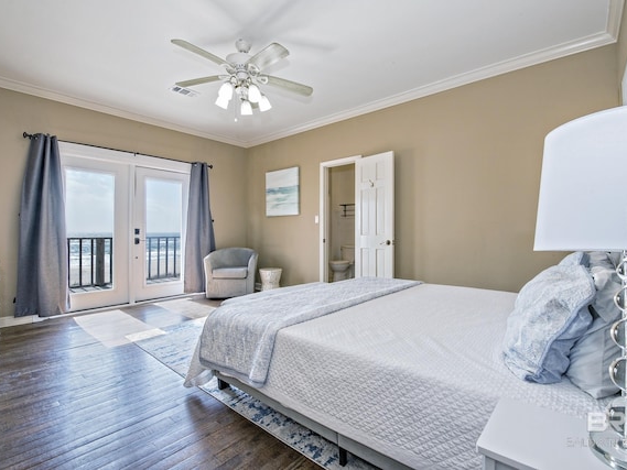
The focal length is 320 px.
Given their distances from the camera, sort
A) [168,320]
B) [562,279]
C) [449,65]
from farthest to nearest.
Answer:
1. [168,320]
2. [449,65]
3. [562,279]

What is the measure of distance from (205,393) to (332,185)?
4747mm

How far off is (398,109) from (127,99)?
3434 mm

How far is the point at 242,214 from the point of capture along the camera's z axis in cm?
600

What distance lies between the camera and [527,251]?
3.00 meters

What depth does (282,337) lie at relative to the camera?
5.22 feet

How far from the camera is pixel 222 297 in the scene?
16.3 feet

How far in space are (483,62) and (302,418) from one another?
3.52 m

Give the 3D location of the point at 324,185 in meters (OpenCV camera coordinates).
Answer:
(0.17, -0.74, 4.74)

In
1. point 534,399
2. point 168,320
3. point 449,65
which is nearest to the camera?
point 534,399

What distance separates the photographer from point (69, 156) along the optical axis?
13.5 ft

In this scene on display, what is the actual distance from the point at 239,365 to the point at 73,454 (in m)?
0.88

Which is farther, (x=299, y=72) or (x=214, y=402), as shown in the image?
(x=299, y=72)

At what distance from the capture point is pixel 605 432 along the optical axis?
741 millimetres

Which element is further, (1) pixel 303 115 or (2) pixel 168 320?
(1) pixel 303 115

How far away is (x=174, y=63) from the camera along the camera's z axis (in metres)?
3.18

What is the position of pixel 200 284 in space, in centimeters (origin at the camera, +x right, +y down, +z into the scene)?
(-184, 81, 520)

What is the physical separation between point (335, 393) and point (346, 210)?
525 centimetres

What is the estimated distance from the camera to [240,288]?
16.2ft

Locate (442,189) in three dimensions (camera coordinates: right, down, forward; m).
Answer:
(1.48, -0.52, 3.57)

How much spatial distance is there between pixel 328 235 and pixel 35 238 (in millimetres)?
3661

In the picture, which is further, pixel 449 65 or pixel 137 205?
pixel 137 205

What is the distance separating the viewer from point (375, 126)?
417 cm
